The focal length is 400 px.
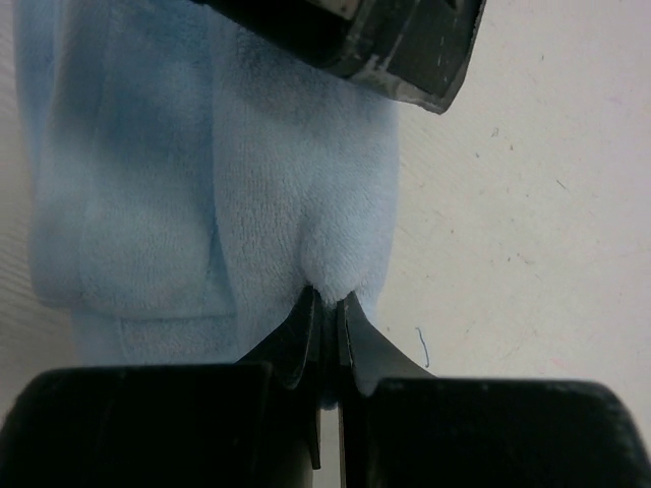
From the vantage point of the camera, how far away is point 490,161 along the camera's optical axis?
238mm

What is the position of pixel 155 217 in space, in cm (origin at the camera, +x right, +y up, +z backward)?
(-7.3, 1.4, -16.3)

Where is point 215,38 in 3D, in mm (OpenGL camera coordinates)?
(-45, 80, -150)

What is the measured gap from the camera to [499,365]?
0.796 feet

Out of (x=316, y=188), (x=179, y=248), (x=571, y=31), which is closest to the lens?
(x=316, y=188)

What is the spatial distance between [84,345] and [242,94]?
4.62 inches

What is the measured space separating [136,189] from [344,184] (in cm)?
8.6

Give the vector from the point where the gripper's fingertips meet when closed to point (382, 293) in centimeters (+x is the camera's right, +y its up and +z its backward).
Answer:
(2.7, -0.5, -6.2)

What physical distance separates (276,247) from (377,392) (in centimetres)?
10.5

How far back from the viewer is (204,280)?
17.2 centimetres

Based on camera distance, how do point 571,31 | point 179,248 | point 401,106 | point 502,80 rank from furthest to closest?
point 571,31, point 502,80, point 401,106, point 179,248

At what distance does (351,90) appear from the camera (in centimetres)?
14.2

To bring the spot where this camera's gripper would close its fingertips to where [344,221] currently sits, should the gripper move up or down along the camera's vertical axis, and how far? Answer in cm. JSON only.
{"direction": "up", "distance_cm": 2.8}

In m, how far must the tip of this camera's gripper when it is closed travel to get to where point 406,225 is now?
0.084

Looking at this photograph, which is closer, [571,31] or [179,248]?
[179,248]

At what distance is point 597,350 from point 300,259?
248mm

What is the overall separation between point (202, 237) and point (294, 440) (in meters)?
0.129

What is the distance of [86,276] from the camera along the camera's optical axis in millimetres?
153

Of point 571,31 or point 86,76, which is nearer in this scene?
point 86,76

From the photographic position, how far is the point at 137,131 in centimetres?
16.1

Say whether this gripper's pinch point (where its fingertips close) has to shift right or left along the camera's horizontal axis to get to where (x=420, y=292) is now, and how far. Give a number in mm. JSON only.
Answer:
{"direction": "right", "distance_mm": 49}

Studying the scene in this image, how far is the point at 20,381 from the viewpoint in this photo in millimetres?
152

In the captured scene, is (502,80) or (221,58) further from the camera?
(502,80)

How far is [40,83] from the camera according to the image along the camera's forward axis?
15.0cm

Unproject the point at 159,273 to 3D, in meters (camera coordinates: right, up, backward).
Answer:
(-0.071, -0.010, -0.162)

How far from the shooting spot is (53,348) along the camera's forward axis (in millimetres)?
156
